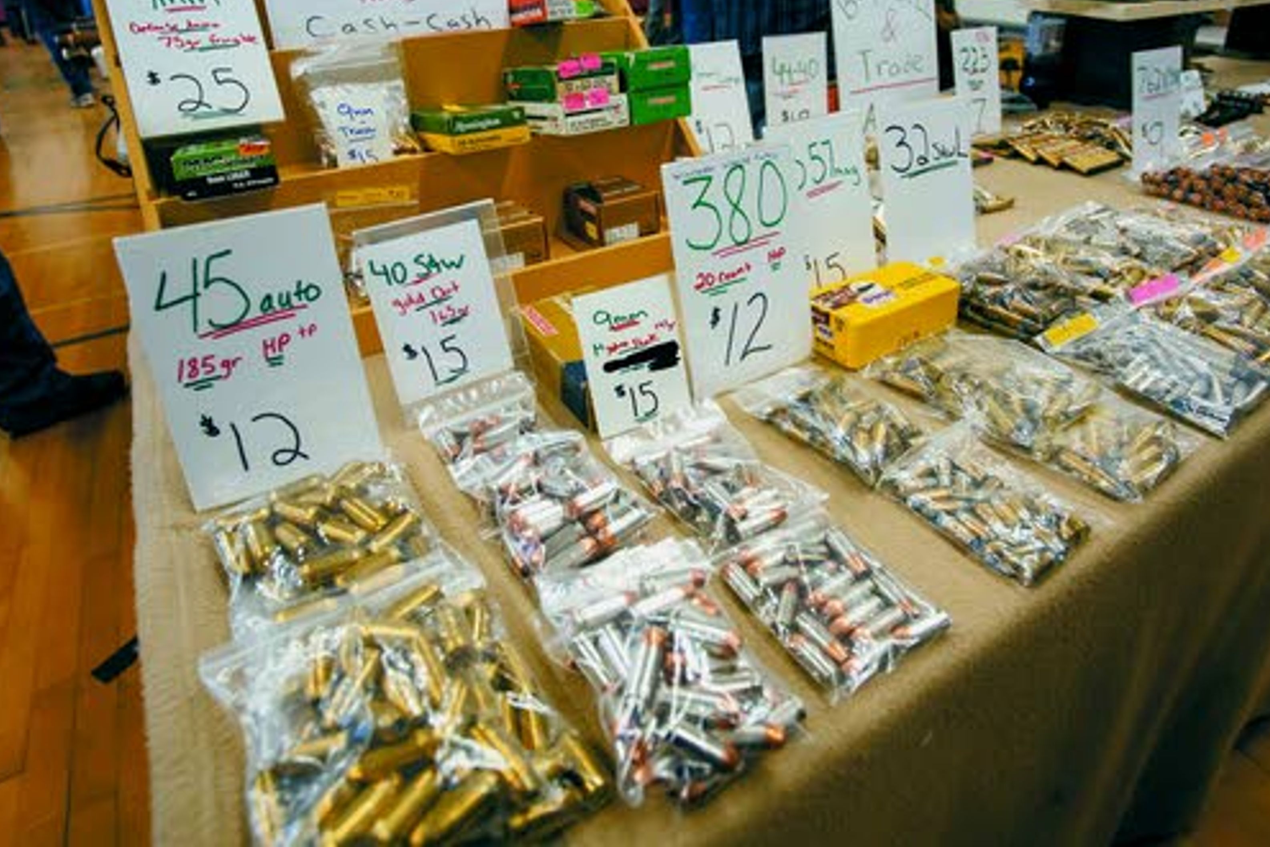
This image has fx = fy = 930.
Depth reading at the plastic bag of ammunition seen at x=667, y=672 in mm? about 463 mm
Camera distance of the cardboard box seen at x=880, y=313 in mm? about 727 mm
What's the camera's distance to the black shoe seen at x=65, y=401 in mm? about 1593 mm
